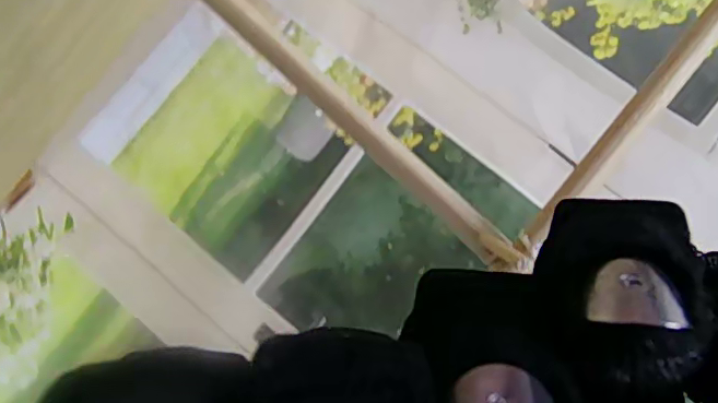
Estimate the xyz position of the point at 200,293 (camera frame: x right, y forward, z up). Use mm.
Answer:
(-136, 557, -82)

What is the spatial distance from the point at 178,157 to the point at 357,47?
19.1cm

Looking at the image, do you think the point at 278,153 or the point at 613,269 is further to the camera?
the point at 278,153

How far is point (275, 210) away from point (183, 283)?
106 mm

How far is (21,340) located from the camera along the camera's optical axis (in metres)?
0.578

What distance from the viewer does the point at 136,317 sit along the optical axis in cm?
56.9

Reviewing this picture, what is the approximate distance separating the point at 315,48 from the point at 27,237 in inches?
12.19

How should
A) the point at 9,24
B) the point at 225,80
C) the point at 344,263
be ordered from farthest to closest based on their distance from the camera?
the point at 225,80
the point at 344,263
the point at 9,24

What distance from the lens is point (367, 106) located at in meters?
0.545

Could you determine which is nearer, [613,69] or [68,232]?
[613,69]

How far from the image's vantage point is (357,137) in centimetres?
30.9

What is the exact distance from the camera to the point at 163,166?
585 millimetres

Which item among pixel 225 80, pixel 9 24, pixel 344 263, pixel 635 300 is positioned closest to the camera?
pixel 635 300

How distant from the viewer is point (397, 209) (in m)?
0.514

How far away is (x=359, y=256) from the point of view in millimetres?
520

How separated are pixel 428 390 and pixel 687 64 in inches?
10.12

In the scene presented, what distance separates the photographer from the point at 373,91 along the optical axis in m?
0.546

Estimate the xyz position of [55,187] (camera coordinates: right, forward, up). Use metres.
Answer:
(-0.271, 0.600, 0.011)

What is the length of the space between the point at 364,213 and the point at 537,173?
0.154m

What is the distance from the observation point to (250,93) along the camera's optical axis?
57.4 cm

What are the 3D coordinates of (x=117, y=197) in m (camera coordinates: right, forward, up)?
(-0.215, 0.590, 0.003)

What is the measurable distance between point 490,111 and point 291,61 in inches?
9.77

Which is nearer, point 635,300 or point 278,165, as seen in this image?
point 635,300
